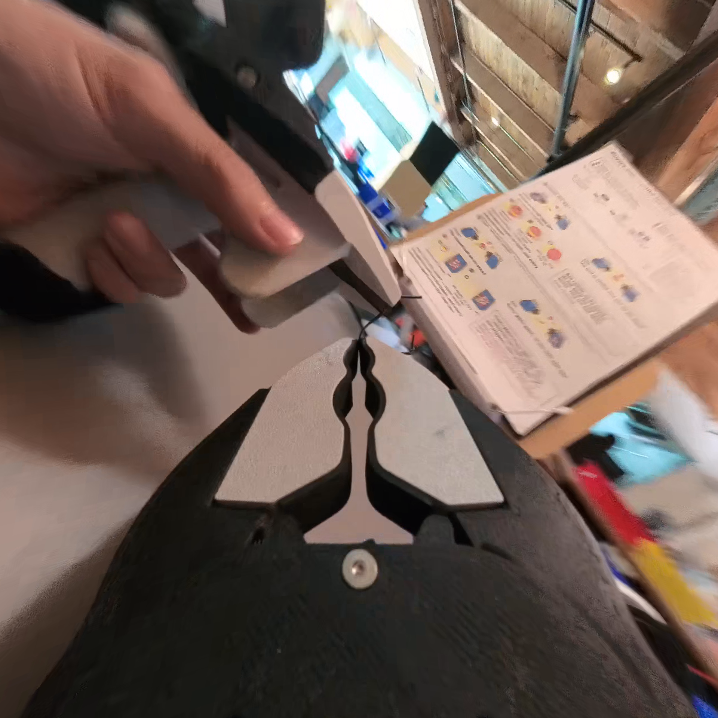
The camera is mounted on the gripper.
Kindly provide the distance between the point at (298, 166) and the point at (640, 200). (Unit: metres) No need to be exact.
~0.6 m
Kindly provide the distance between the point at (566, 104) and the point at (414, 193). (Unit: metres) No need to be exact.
~3.2 m
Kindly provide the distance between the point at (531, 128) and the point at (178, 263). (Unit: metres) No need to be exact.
~6.7 m
